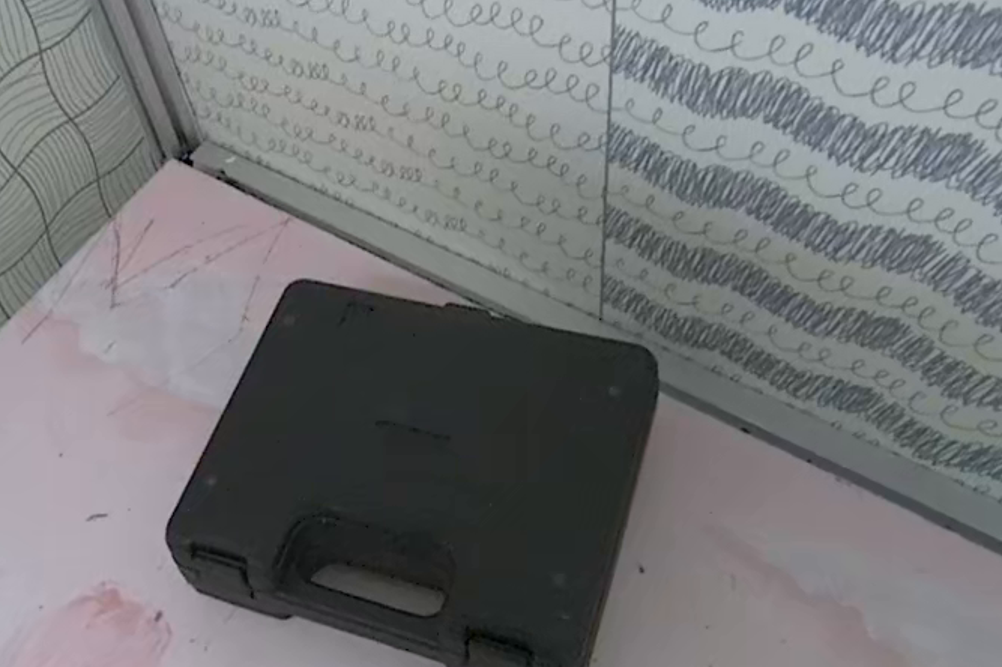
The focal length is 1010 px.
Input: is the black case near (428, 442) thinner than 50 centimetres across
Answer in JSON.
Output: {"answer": true}
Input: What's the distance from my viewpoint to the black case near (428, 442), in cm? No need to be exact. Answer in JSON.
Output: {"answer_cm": 55}
